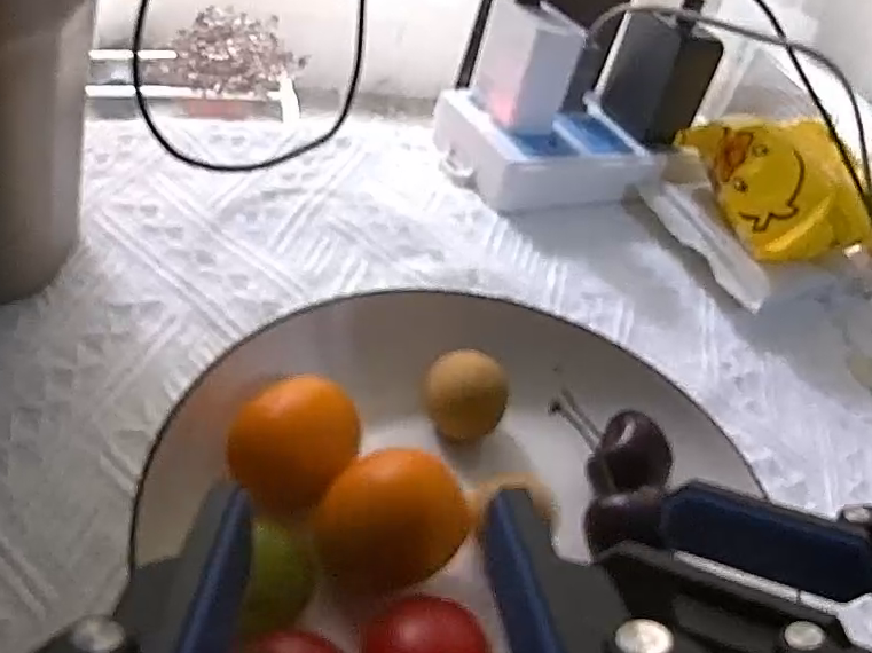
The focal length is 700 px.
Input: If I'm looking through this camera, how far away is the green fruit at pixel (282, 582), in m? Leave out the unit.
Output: 0.143
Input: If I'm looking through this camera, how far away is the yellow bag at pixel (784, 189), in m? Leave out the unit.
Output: 0.286
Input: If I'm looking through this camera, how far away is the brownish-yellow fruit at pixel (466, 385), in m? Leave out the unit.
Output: 0.200
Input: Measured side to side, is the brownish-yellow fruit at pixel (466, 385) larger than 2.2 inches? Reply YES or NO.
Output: NO
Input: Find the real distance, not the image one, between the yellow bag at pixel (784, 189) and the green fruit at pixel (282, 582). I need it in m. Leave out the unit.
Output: 0.287
